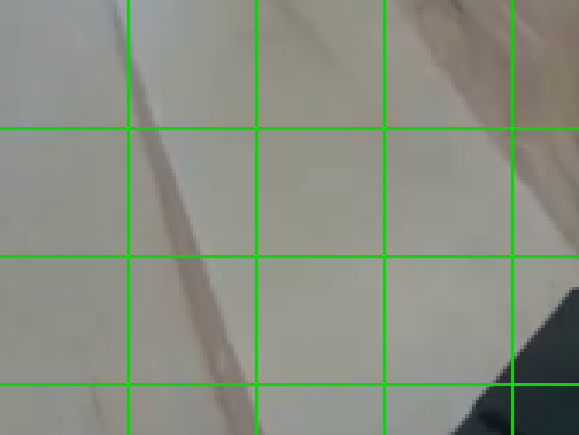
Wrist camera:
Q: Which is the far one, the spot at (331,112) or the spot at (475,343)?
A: the spot at (331,112)
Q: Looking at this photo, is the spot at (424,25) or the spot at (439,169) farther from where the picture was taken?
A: the spot at (424,25)
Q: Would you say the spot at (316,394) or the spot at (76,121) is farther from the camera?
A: the spot at (76,121)
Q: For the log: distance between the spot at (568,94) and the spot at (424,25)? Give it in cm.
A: 2.9 cm
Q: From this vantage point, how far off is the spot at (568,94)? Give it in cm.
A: 14.8 cm
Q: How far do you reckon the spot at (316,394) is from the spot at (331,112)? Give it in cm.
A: 5.0 cm
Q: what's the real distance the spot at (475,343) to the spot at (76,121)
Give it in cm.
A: 6.9 cm
